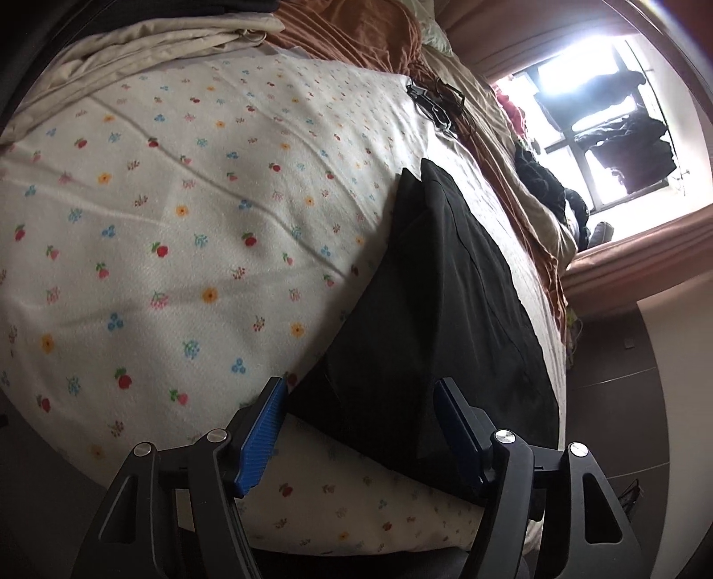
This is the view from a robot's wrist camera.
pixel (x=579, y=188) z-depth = 69 in
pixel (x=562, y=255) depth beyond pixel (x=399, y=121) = 30 in
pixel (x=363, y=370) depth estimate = 5 in
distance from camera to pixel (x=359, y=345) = 5 in
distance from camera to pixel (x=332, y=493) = 5 in
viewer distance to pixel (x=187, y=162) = 4 in
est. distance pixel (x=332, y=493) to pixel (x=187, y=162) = 7 in
